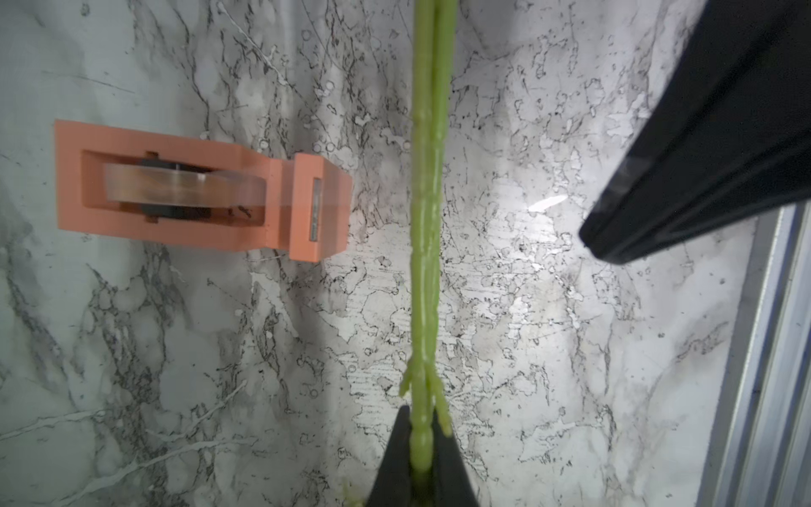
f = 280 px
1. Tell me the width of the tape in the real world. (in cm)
1.4 cm
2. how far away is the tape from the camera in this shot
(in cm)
11.7 cm
